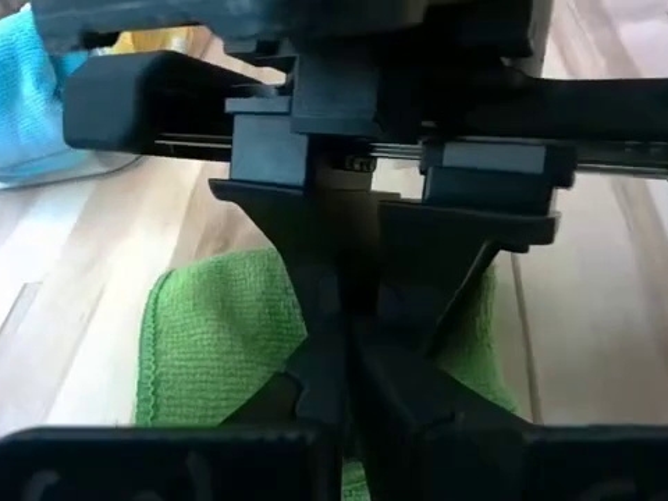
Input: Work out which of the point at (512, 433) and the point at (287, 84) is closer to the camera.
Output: the point at (512, 433)
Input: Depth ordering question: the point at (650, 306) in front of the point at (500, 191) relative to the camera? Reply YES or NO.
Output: NO
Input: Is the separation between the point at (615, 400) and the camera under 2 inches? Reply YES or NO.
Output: NO
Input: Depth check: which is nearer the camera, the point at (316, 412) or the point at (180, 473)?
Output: the point at (180, 473)
